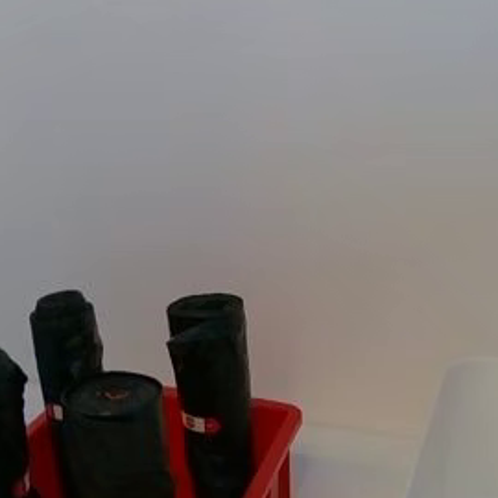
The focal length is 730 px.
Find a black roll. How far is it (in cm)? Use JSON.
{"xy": [207, 323], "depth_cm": 42.7}
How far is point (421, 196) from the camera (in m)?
0.529
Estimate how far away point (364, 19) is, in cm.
49.5
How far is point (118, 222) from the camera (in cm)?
61.0
